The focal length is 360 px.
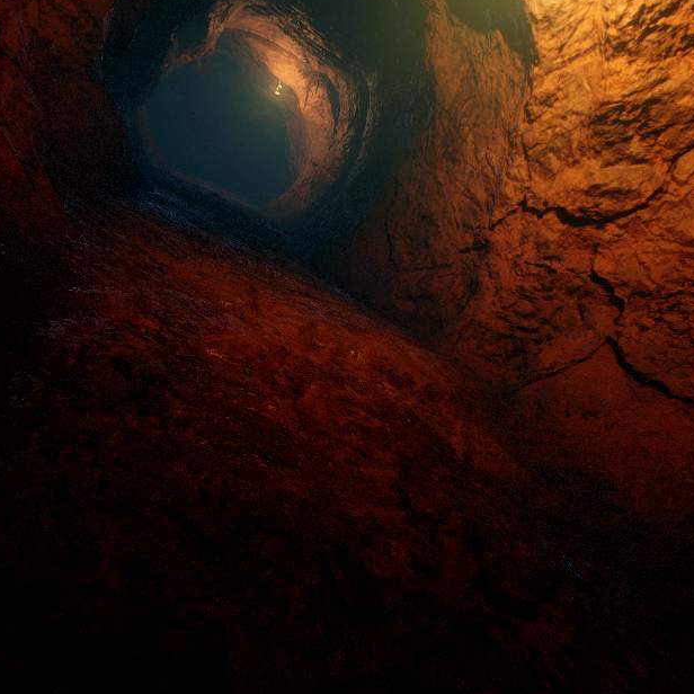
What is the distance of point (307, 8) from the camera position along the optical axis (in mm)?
7615

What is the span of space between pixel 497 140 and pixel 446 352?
3.21 m

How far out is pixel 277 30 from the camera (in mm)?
10764

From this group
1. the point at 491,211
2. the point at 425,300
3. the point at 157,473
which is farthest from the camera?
the point at 425,300

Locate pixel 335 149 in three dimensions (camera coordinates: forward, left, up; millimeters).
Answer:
(11148, 369, 6140)

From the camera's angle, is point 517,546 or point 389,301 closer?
point 517,546

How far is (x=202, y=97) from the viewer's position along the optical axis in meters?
15.3

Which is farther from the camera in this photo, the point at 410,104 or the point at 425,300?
the point at 410,104

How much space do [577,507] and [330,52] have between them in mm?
10918

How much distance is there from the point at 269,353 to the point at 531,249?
365cm

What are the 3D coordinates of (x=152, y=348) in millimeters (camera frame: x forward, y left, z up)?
(2040, 1098, -9)

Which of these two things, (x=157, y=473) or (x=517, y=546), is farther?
(x=517, y=546)

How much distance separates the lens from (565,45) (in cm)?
380

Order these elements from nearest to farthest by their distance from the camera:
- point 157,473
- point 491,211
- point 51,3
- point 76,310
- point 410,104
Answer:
1. point 157,473
2. point 76,310
3. point 51,3
4. point 491,211
5. point 410,104

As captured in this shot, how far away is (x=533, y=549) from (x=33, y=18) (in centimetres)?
545

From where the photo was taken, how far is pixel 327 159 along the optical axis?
11478 millimetres

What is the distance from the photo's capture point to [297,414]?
2158 millimetres

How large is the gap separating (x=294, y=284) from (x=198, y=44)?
323 inches

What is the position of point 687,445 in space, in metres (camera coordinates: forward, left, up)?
(2.53, -2.40, -0.69)

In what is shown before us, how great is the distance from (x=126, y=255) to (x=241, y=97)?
15.8m

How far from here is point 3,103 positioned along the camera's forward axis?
268cm

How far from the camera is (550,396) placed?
12.1ft

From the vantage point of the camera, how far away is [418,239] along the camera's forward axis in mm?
6628
